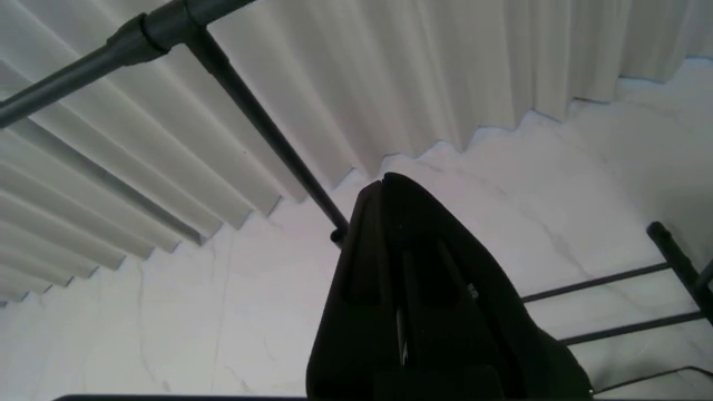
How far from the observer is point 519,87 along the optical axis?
1291mm

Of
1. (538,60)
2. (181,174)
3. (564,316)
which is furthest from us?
(181,174)

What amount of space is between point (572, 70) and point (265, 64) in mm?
1035

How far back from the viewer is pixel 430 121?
1449 mm

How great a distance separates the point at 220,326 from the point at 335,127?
93.2 centimetres

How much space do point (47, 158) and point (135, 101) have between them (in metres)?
0.45

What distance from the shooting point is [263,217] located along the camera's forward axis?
1709 mm

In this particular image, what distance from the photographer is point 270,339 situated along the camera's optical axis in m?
1.36

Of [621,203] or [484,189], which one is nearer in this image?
[621,203]

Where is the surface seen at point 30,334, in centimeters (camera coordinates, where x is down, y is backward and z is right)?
(68.6, -190.3, -171.0)

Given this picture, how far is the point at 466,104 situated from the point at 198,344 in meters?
1.43

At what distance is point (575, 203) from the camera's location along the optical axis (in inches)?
47.76

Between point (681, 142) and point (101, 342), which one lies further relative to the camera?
point (101, 342)

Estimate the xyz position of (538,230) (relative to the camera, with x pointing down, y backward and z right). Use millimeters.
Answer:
(85, -1212, 624)

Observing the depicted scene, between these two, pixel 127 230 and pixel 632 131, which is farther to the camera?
pixel 127 230

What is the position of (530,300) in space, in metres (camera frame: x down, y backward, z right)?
(0.288, -1.087, 0.536)

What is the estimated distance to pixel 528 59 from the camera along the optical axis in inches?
48.18

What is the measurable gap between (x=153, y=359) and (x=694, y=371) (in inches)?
71.54

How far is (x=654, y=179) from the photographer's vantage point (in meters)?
1.15

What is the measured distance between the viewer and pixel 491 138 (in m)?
1.48

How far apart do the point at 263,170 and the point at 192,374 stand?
2.799 ft

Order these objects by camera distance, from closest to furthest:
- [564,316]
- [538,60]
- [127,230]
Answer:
[564,316] < [538,60] < [127,230]

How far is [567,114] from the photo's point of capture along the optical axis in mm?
1374
